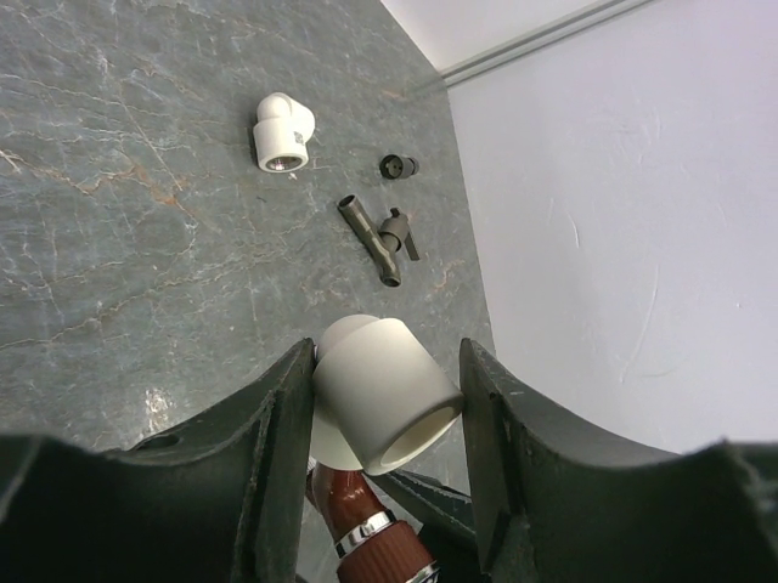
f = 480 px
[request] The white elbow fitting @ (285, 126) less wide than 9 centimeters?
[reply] yes
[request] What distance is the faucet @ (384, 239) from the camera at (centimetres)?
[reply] 49.4 centimeters
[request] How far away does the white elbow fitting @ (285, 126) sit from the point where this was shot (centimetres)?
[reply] 35.0 centimeters
